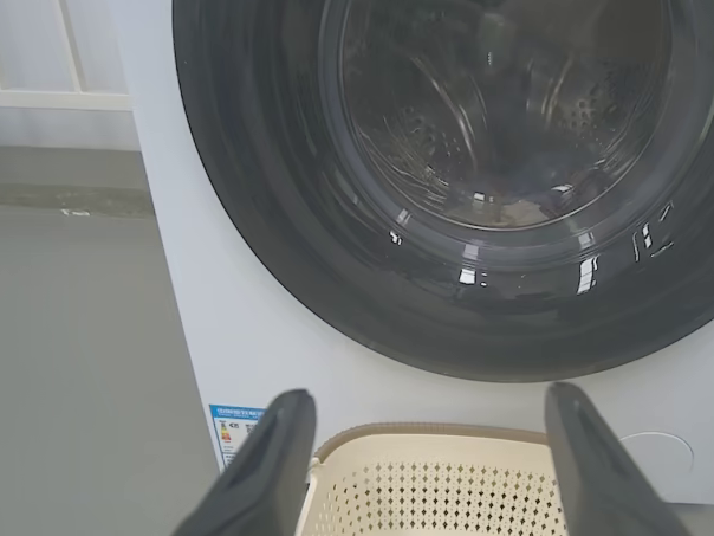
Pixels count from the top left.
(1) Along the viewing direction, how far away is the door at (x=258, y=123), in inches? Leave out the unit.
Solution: 17
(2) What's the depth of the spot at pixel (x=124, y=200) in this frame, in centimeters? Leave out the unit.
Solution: 123
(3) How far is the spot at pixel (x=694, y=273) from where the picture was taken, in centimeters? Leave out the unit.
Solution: 41
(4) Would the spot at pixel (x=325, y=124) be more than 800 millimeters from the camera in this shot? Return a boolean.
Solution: False
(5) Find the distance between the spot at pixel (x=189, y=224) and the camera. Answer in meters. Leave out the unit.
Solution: 0.51
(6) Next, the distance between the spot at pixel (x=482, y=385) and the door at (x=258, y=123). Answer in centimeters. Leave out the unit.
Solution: 31
